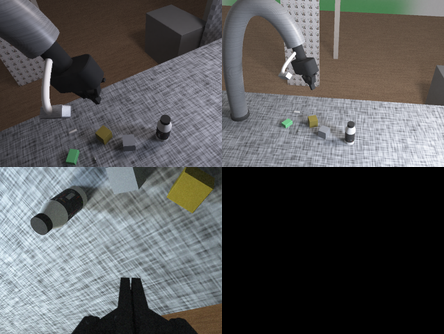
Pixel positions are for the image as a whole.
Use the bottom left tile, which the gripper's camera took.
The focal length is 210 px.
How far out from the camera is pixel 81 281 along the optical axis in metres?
0.533

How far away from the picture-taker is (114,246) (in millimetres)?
419

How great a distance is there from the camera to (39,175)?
1.279 ft

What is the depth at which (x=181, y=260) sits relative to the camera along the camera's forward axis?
376mm

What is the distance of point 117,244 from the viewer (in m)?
0.414

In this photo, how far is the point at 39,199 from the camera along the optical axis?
16.79 inches

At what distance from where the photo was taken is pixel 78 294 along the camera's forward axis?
57.3 centimetres

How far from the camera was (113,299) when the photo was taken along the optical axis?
522mm

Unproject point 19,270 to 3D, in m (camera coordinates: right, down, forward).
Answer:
(-0.267, 0.060, 0.625)

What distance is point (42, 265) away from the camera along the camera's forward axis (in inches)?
22.01
